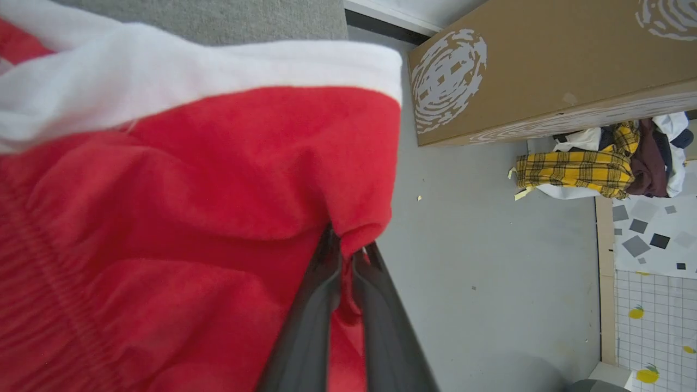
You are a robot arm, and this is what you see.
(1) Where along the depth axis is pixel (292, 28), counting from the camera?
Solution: It's 174 mm away.
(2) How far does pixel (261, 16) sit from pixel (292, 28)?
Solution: Looks like 20 mm.
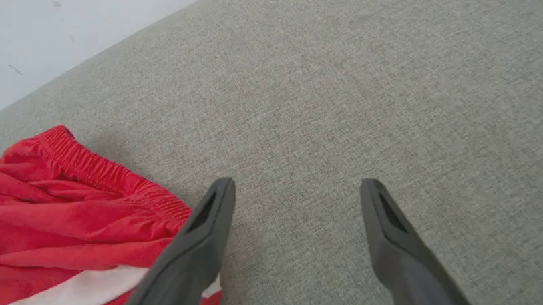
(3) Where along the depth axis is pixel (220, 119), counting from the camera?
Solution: It's 232 mm away.
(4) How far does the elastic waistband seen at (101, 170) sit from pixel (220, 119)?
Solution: Looks like 80 mm.
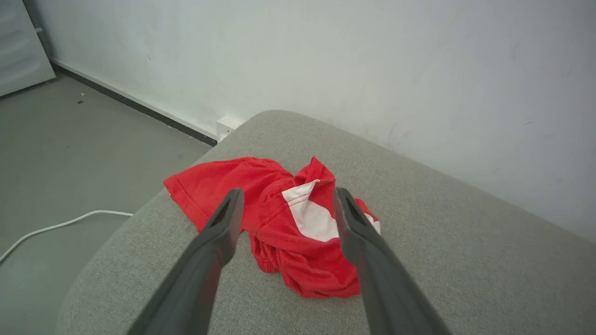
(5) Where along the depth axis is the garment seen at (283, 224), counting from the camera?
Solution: It's 235 mm away.
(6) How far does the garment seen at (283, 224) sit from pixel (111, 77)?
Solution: Looks like 1187 mm.
